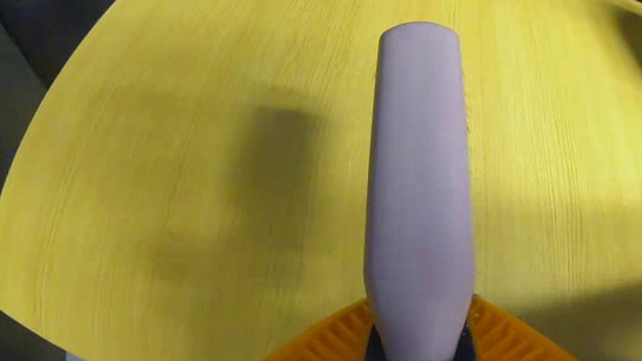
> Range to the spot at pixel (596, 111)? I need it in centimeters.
35.3 cm
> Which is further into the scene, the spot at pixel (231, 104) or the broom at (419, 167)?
the spot at pixel (231, 104)
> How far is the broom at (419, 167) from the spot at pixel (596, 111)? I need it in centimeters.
38.7 cm
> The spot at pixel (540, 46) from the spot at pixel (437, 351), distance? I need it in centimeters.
45.6 cm
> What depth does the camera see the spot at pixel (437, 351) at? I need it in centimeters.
10.1 cm
